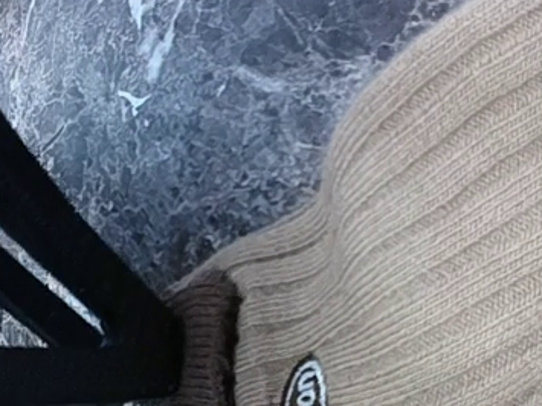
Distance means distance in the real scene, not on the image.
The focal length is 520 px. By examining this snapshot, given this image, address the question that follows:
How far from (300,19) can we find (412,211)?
0.056 metres

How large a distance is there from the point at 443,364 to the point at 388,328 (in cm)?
1.0

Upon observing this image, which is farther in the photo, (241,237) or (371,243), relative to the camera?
(241,237)

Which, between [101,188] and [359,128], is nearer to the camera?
[359,128]

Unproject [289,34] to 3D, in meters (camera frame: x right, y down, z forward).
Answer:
(0.004, -0.036, 0.110)

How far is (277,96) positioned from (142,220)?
4.9 centimetres

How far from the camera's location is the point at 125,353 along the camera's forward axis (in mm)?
88

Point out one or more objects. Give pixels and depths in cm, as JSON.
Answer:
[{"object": "tan sock", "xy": [498, 263], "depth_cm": 6.3}]

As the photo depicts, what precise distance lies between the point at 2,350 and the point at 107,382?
2.1cm

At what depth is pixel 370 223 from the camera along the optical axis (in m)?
0.078

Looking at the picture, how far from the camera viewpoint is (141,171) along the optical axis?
13.5 cm

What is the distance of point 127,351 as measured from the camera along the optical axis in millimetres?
88

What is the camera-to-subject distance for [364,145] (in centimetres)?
7.9

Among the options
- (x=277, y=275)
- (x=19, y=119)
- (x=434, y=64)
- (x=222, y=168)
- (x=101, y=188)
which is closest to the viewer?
(x=434, y=64)

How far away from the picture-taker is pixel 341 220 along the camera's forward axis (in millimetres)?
84

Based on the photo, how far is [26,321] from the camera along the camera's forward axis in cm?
11.2

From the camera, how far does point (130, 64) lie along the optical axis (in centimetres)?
15.0

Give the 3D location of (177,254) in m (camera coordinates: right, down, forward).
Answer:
(-0.022, 0.012, 0.119)
